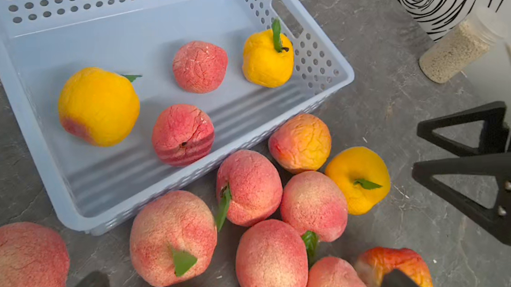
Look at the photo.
With x increasing to the right across the image, is the x-coordinate of the pink peach seen at (272, 256) less than that of the red peach seen at (174, 223)? -> No
If the arm must stay on the far side of the pink peach seen at (272, 256) from the red peach seen at (174, 223), which side of the pink peach seen at (272, 256) should it be on, right or left? -> Right
